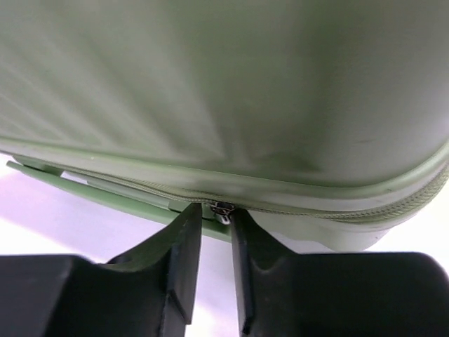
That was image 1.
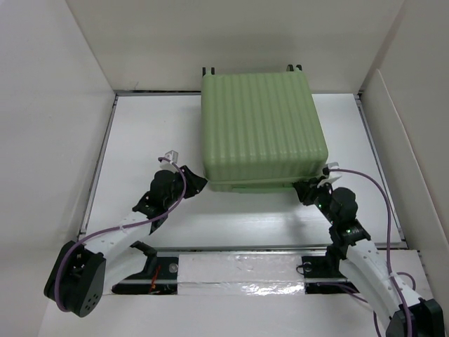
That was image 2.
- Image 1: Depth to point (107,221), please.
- 29 centimetres
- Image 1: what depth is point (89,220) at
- 30 centimetres
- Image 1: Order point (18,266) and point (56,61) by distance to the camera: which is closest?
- point (18,266)
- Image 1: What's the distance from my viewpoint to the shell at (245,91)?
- 7 centimetres
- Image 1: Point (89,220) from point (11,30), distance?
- 25 centimetres
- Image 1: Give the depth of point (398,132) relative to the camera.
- 7 centimetres
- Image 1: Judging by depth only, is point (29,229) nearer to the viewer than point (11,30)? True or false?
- false
